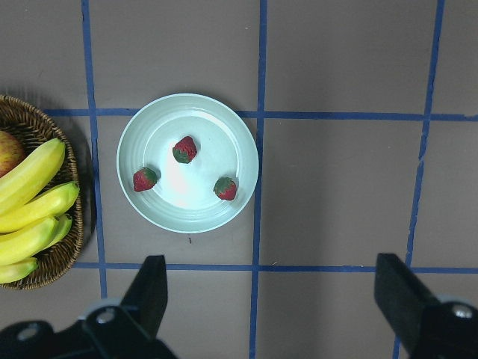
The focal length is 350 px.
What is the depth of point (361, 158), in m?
0.51
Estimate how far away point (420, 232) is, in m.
0.54
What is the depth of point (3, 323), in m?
0.56
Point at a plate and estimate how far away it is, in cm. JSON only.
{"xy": [146, 210], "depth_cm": 50.0}
